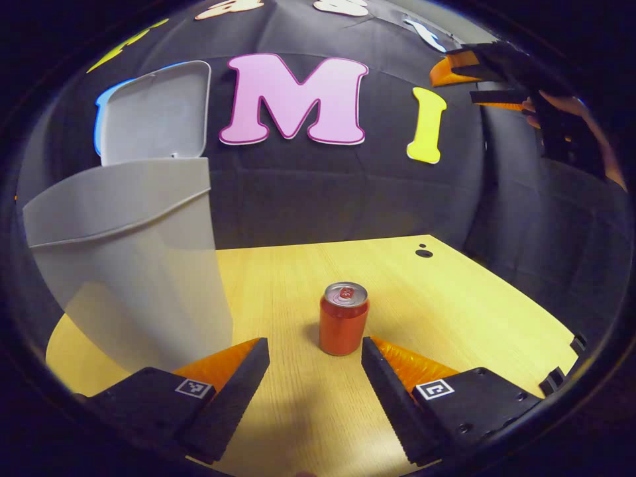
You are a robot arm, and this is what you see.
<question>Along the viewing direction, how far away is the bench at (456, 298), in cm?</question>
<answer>approximately 38.9 centimeters</answer>
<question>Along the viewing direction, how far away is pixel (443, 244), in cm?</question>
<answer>approximately 67.0 centimeters</answer>
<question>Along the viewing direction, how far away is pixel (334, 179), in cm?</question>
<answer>approximately 55.1 centimeters</answer>
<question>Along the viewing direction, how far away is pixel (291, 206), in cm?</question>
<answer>approximately 57.0 centimeters</answer>
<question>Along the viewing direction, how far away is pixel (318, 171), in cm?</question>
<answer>approximately 52.9 centimeters</answer>
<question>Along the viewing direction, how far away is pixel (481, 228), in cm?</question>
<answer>approximately 69.0 centimeters</answer>
